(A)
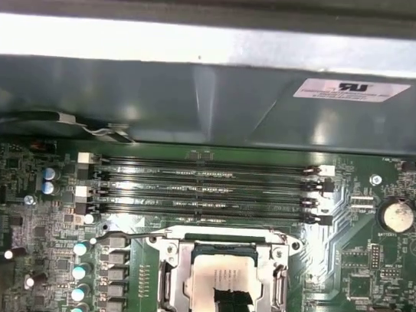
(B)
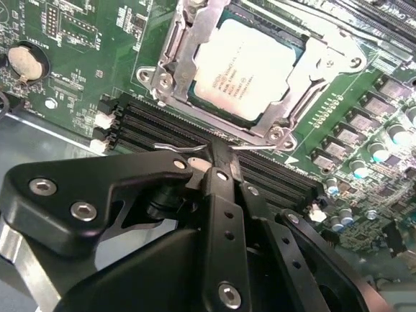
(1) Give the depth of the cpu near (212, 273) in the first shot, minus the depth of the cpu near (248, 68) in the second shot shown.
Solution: 5.2 cm
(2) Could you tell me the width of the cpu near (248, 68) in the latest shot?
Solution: 4.9 cm
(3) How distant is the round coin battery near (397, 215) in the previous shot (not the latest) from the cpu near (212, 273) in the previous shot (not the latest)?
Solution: 12.8 cm
